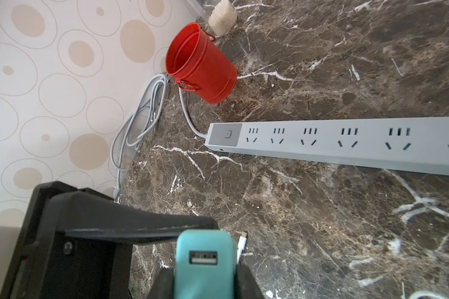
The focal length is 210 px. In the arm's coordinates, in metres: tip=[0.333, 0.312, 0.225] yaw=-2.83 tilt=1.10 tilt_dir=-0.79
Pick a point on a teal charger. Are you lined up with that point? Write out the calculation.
Teal charger: pixel (204, 248)
Where the gripper would land, going straight down: (205, 278)
Offset right in the image ≈ 0.007 m
Offset up in the image ≈ 0.011 m
Image right, in the arm's axes = (cos(yaw), sin(yaw)) = (cos(-2.83), sin(-2.83)) = (-0.952, -0.307)
Image up, in the arm's axes = (-sin(yaw), cos(yaw)) = (0.307, -0.952)
Move = offset right × image right + offset up × image up = 0.007 × (-0.952, -0.307) + 0.011 × (0.307, -0.952) = (-0.003, -0.013) m
Target = tip + move = (0.333, 0.312) + (-0.003, -0.013) = (0.330, 0.299) m
Length of the move = √((-0.003)² + (-0.013)²) = 0.013 m
Lined up (within 0.02 m)? 0.013 < 0.02, so yes
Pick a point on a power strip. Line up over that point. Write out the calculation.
Power strip: pixel (360, 146)
Where the gripper would land, going straight down: (205, 278)
Offset right in the image ≈ 0.064 m
Offset up in the image ≈ 0.115 m
Image right, in the arm's axes = (cos(yaw), sin(yaw)) = (cos(-2.83), sin(-2.83)) = (-0.952, -0.307)
Image up, in the arm's axes = (-sin(yaw), cos(yaw)) = (0.307, -0.952)
Move = offset right × image right + offset up × image up = 0.064 × (-0.952, -0.307) + 0.115 × (0.307, -0.952) = (-0.026, -0.129) m
Target = tip + move = (0.333, 0.312) + (-0.026, -0.129) = (0.307, 0.183) m
Length of the move = √((-0.026)² + (-0.129)²) = 0.132 m
Lined up before the move (within 0.02 m)? 0.132 ≥ 0.02, so no
